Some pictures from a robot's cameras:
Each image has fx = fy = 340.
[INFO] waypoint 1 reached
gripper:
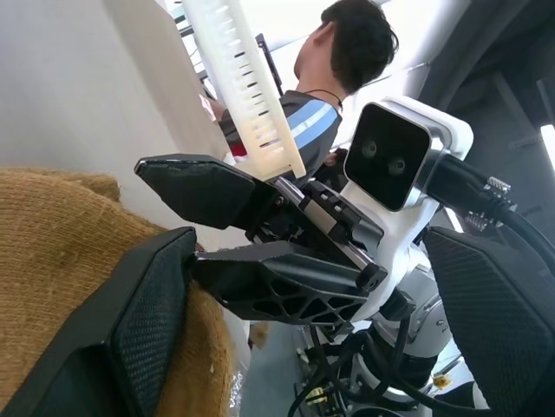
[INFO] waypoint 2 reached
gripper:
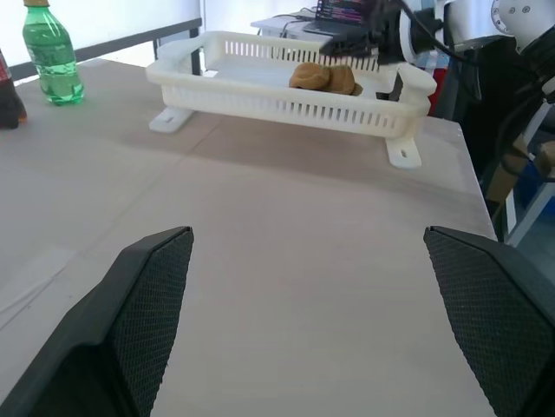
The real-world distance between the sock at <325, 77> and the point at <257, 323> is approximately 32.7 cm.
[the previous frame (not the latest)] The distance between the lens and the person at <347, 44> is 89.9 cm.
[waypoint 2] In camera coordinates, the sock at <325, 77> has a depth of 44.4 cm.
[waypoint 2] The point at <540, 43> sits 31.2 cm from the camera.
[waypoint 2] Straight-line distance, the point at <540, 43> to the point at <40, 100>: 68.9 cm.
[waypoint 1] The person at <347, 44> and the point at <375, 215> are 87.2 cm apart.
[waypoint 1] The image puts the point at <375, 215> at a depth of 15.9 cm.
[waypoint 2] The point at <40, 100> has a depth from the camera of 56.6 cm.
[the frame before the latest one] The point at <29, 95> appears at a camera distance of 14.3 cm.
